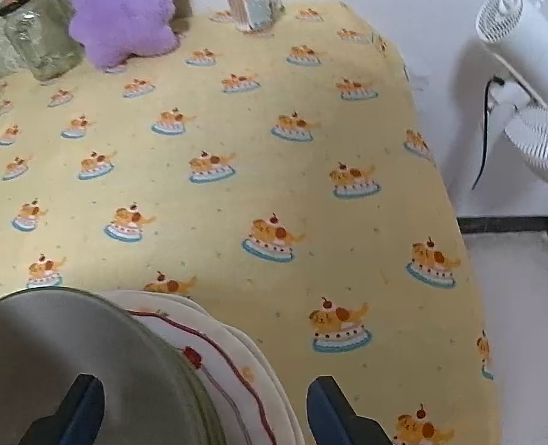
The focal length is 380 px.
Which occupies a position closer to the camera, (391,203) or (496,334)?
(391,203)

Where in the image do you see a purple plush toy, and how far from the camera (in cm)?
(116,8), 36.6 cm

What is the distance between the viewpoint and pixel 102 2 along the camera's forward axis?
0.361 meters

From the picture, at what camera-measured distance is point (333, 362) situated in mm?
217

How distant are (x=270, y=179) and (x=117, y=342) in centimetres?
21.1

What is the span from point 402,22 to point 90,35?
458 mm

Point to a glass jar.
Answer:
[39,32]

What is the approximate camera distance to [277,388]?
16.9 cm

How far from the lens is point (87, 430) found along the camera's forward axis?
0.259 feet

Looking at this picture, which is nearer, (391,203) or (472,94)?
(391,203)

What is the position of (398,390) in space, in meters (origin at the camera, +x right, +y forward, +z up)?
(0.080, 0.205, -0.097)

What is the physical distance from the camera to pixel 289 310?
0.238 meters

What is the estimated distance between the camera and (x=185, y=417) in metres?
0.092

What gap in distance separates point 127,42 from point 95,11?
0.059 metres

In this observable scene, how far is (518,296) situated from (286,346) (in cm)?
105.9

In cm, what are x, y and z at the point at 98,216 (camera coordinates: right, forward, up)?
(-14.6, 29.5, 0.8)

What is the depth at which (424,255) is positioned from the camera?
0.835ft

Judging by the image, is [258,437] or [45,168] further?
[45,168]

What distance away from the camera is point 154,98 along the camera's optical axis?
1.240 ft
